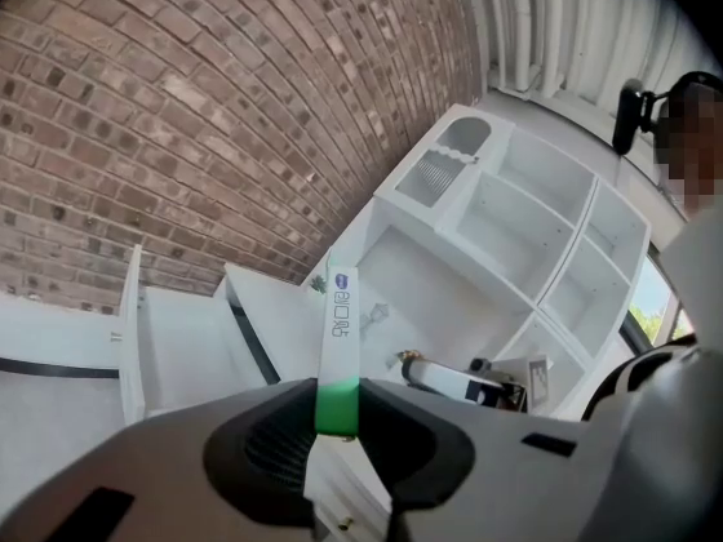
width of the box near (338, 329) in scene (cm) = 2.0
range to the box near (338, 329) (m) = 0.109
